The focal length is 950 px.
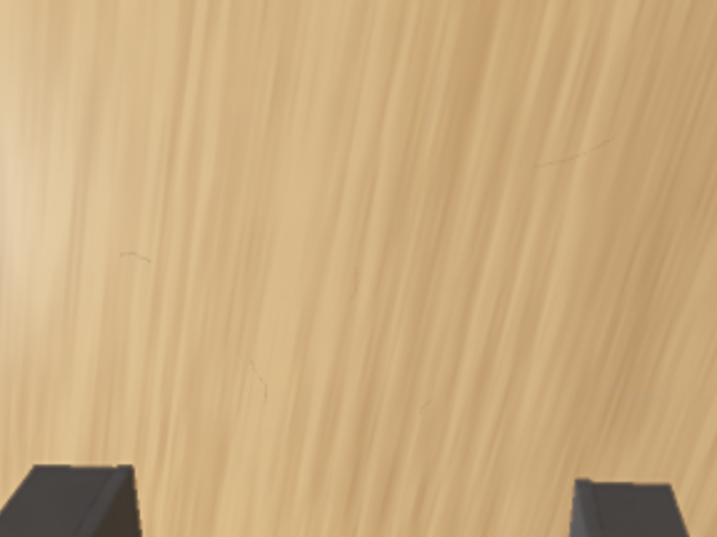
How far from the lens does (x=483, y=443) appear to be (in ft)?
0.800

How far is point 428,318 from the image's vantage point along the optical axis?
234mm

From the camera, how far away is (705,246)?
21.8 centimetres

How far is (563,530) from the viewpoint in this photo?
9.82 inches

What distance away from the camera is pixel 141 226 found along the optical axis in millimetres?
236

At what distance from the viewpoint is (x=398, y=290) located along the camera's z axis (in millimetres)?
233
